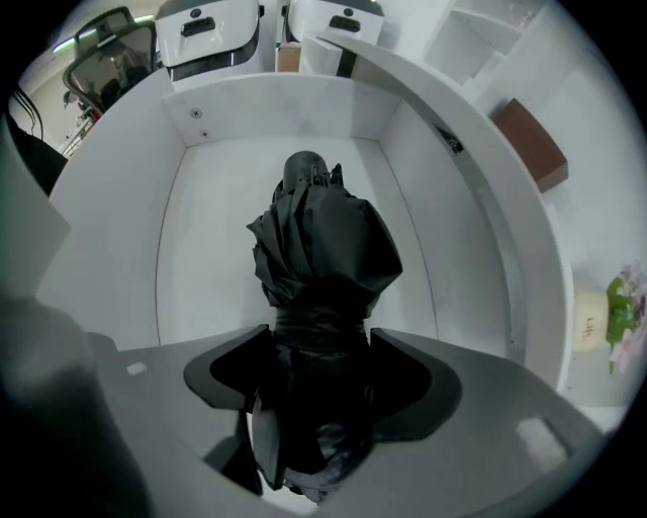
How far does the camera sit from the single folded black umbrella near <324, 253>?

77 millimeters.

how far away is the point at <307, 227> from the camera in this shot

83 millimeters.

Distance from camera to the point at <416, 197>: does it exceed 300 millimeters?

No.

Please determine whether the point at <393, 138> is closer to the camera than the point at <456, 283>.

No.

Checking: how far is the point at <287, 132> from my camera right now?

171 millimeters.

Guess how far the point at <341, 194> is from the lens.

92 millimeters.

